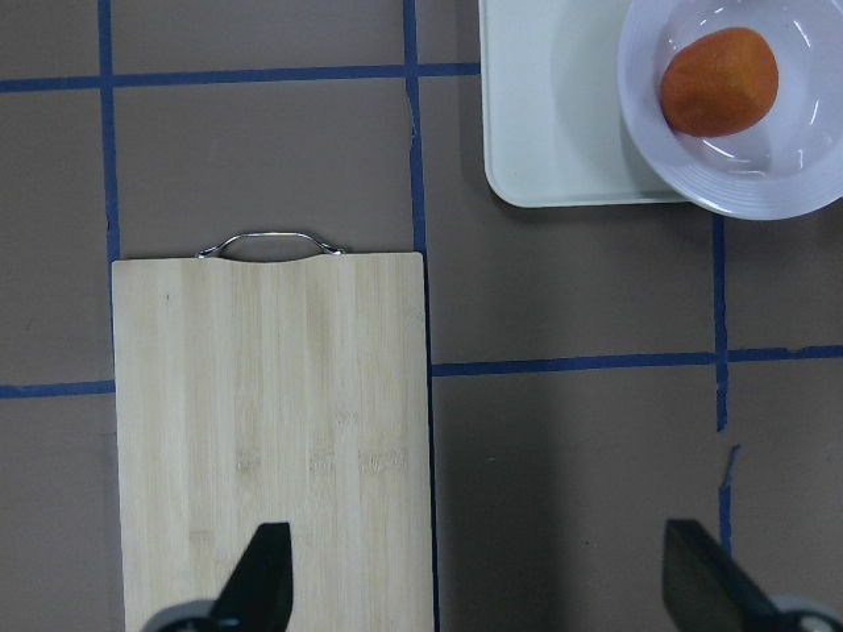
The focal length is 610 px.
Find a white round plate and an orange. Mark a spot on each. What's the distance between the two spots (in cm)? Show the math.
White round plate: at (777, 170), depth ~ 49.2 cm
Orange: at (721, 79), depth ~ 41.4 cm
Offset across the image ~ 9.4 cm
Depth offset = 49.2 - 41.4 = 7.8 cm
Total distance = sqrt(offset across the image**2 + depth offset**2) = sqrt(9.4**2 + 7.8**2) = 12.2 cm
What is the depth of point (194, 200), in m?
0.480
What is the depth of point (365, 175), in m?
0.483
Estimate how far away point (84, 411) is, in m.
0.480
